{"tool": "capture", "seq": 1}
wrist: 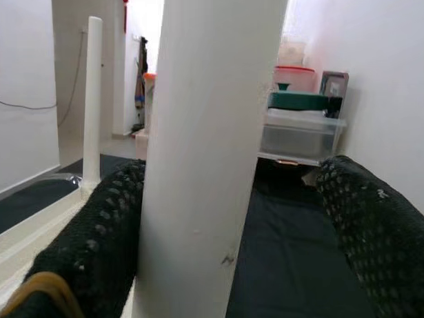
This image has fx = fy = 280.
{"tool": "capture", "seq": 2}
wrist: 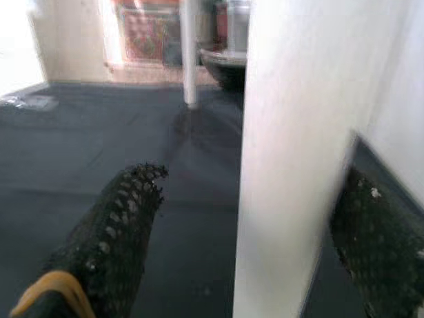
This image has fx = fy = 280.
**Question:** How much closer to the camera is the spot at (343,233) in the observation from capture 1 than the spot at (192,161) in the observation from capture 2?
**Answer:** 30.8 centimeters.

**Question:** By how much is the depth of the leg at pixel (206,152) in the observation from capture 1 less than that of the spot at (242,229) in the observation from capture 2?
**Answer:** 2.2 centimeters.

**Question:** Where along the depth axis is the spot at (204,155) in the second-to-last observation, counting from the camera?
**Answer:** Around 6.7 centimeters.

